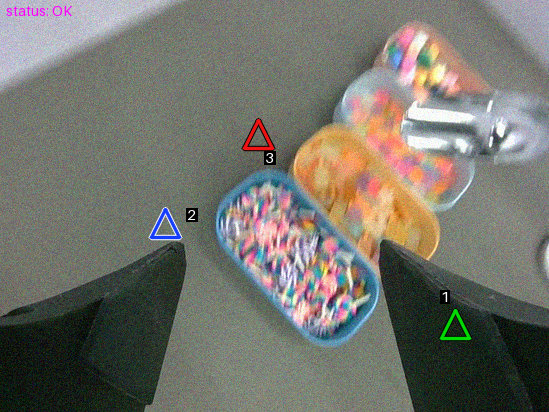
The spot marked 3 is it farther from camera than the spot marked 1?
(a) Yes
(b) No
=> a
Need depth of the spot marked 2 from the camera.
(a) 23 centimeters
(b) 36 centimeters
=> b
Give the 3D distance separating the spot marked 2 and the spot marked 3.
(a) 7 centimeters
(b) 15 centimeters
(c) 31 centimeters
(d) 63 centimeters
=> b
